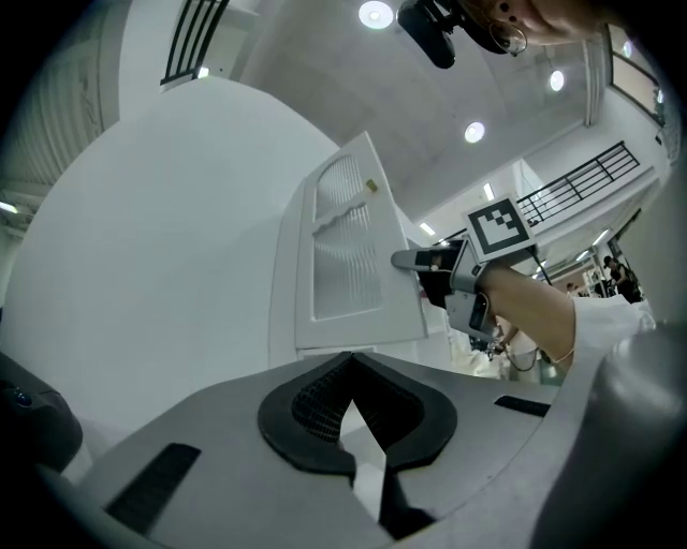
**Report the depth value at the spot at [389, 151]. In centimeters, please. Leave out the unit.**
402

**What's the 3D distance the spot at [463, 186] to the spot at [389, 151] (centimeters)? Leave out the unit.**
263

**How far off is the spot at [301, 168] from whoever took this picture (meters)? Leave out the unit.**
1.00

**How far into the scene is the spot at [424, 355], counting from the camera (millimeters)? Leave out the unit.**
1032

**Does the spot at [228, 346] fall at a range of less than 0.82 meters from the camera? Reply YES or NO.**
YES

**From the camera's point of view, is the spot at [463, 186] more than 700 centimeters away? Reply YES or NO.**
NO

